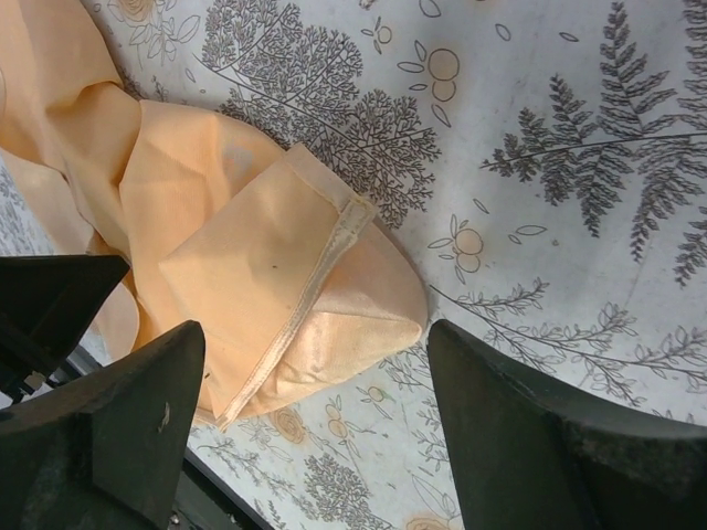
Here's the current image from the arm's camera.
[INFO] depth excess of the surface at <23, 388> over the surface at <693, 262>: 9.0cm.
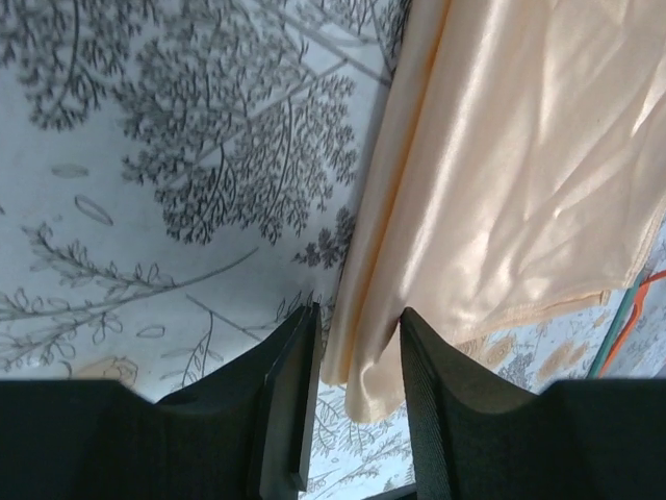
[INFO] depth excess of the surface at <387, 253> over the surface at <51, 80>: 6.2cm.
